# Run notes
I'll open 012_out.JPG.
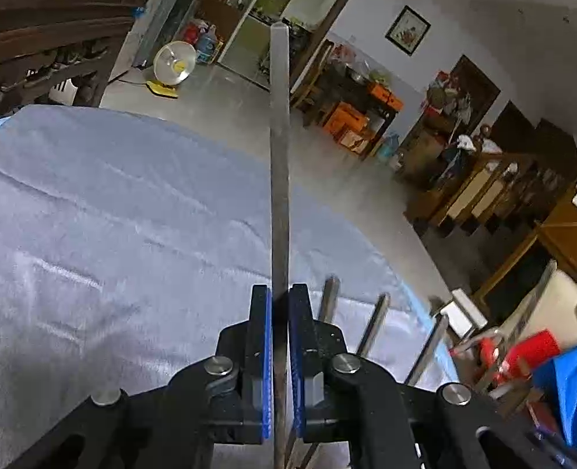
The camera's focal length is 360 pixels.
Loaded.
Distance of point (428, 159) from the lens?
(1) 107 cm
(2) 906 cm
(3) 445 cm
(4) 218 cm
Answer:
3
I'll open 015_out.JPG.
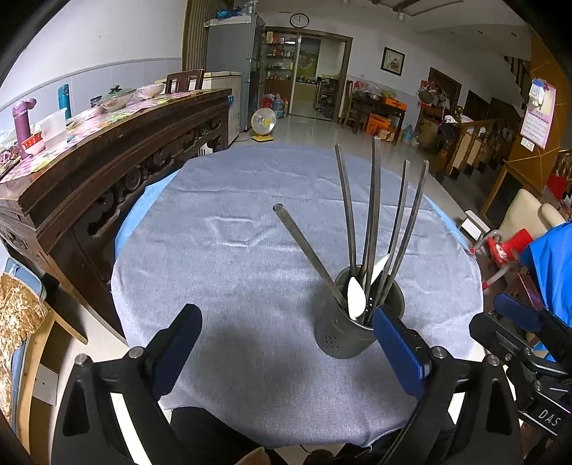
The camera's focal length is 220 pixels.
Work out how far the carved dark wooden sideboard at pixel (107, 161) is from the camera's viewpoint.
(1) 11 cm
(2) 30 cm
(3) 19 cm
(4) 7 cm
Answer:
2
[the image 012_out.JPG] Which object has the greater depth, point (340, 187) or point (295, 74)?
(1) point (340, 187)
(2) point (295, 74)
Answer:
2
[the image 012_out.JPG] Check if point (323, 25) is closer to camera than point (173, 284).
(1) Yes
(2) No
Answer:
2
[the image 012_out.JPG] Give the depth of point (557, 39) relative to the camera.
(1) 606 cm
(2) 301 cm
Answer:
2
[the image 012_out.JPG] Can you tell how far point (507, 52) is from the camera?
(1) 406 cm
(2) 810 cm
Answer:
1
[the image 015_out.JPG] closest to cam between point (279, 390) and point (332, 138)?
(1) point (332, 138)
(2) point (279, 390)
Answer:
2
